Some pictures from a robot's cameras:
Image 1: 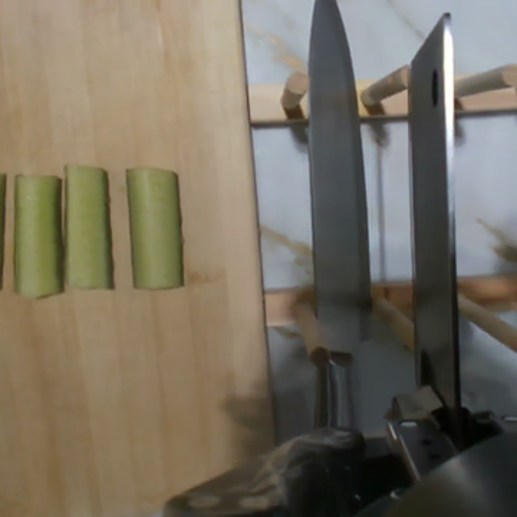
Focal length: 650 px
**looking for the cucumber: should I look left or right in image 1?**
left

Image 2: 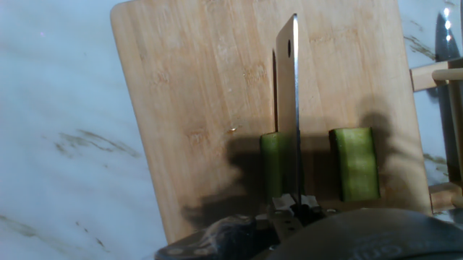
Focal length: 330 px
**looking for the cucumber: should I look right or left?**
right

